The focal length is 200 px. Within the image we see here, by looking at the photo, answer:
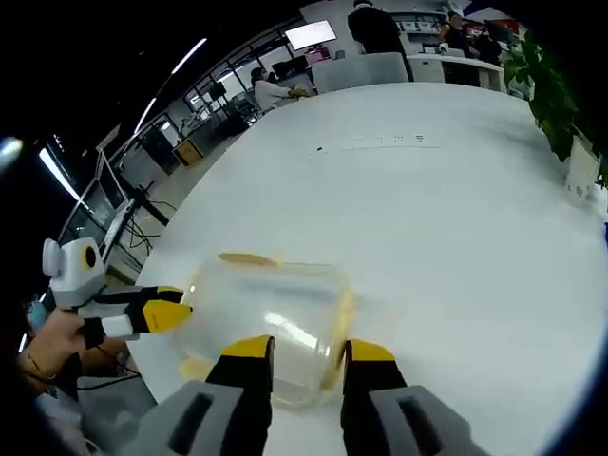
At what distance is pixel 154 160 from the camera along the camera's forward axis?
12.971 ft

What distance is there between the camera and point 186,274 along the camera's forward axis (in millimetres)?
332

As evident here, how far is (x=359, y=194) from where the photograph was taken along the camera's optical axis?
10.64 inches

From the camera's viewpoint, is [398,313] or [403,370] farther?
[398,313]

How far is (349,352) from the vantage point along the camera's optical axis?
0.300 ft

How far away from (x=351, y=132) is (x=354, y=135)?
0.02m

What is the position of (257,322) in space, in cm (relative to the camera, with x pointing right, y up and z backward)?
(-5.0, -8.4, -19.4)

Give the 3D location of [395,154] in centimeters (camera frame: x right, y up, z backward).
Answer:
(15.5, 15.1, -29.3)

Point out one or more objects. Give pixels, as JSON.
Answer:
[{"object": "yellow latch", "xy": [245, 258]}]

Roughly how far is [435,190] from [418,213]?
0.167ft

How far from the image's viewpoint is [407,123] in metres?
0.34

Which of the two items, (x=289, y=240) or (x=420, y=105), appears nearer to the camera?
(x=289, y=240)

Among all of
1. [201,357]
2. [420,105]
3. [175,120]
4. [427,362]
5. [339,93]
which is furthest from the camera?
[175,120]

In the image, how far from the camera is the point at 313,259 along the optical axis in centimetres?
23.7

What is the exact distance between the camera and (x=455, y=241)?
173 millimetres

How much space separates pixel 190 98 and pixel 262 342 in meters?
6.30

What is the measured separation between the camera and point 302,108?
0.69 metres

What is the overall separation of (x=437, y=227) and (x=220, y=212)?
400mm
